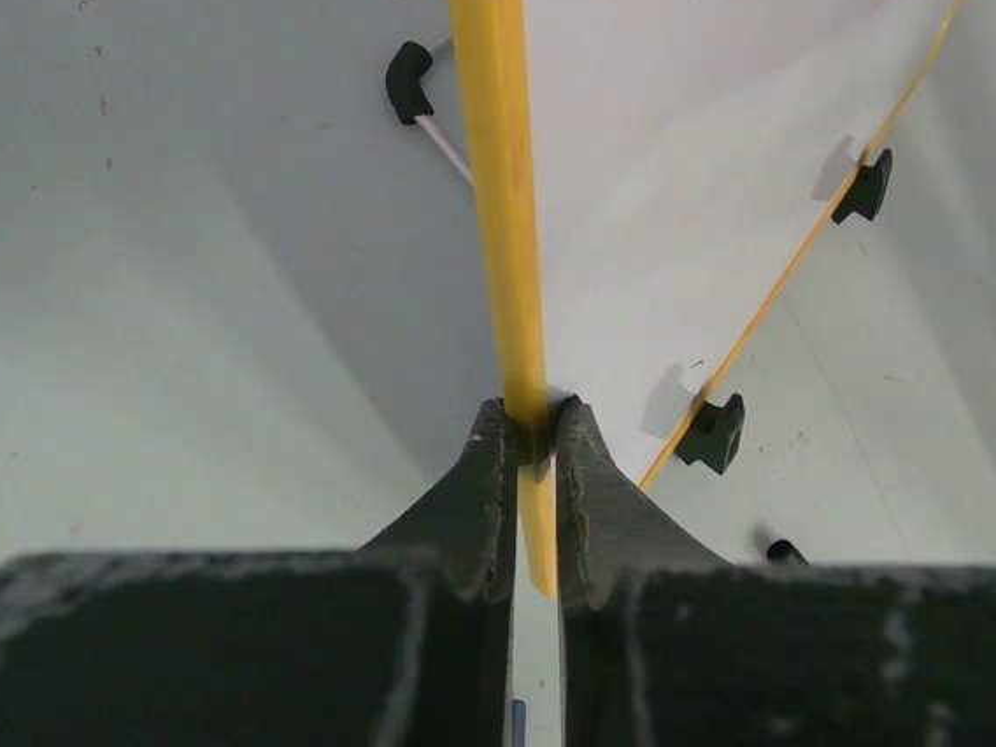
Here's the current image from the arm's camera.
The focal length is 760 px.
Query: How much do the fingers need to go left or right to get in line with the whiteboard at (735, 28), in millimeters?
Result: It's 35 mm to the right.
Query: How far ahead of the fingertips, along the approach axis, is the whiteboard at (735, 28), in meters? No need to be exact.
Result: The whiteboard at (735, 28) is 0.05 m ahead.
